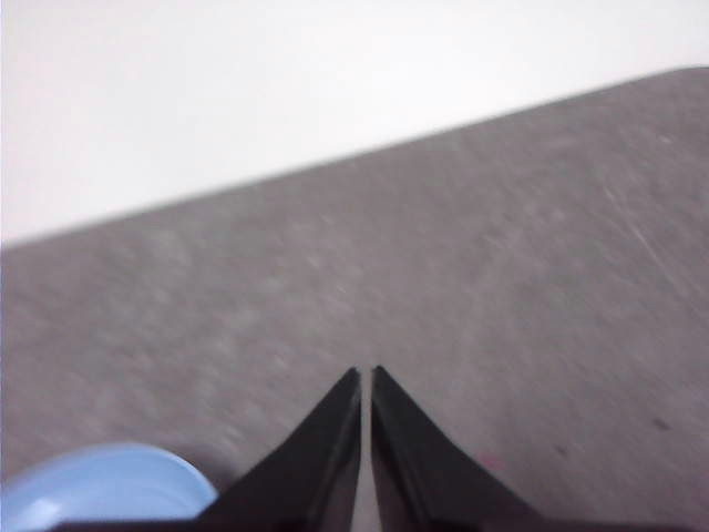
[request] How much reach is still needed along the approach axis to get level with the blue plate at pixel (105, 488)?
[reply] Looks like 12.3 cm.
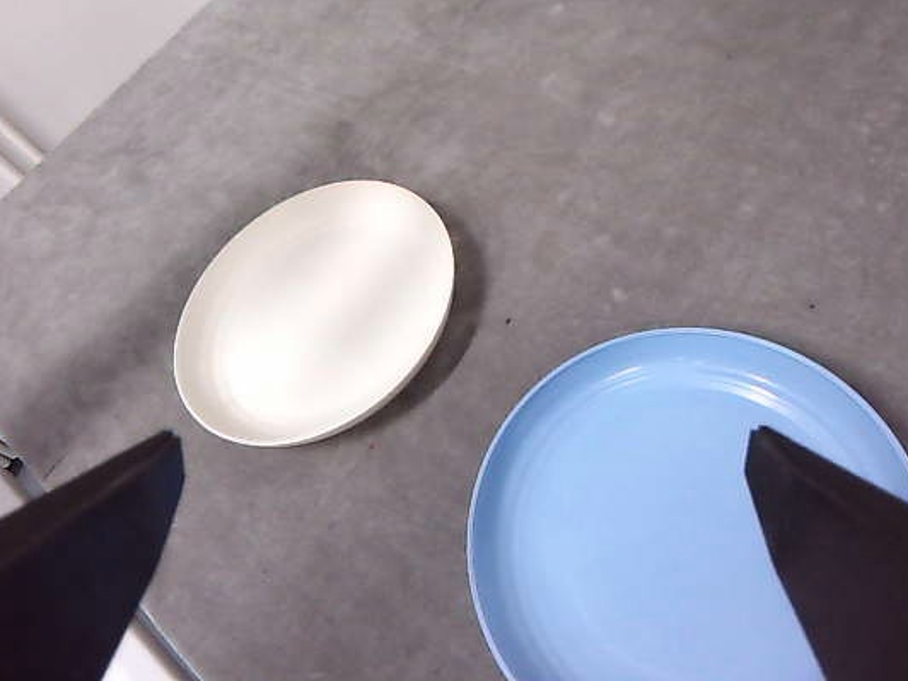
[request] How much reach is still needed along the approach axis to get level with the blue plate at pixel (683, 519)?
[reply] Looks like 19.1 cm.
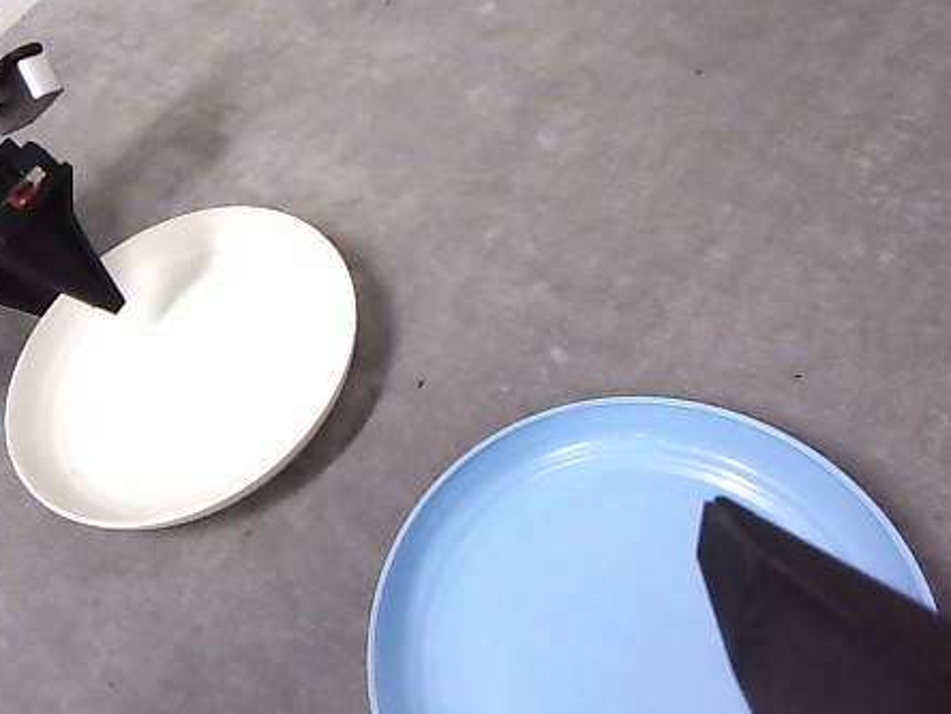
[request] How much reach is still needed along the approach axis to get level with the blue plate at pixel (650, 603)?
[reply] Looks like 20.0 cm.
